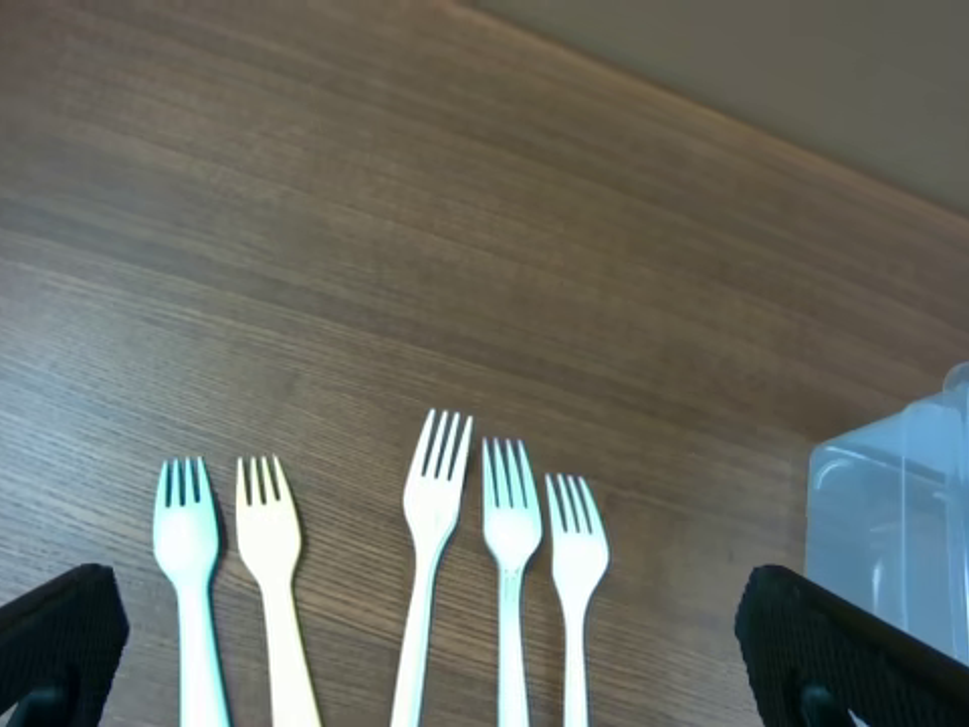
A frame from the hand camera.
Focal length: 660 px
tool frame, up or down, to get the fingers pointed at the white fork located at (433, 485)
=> Down
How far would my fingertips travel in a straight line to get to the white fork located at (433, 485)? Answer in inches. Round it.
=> Approximately 8 inches
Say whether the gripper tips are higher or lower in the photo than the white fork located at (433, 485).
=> Lower
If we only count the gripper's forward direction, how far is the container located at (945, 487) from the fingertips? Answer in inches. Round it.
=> Approximately 6 inches
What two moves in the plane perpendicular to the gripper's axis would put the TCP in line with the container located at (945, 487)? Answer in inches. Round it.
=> Right: 8 inches / down: 4 inches
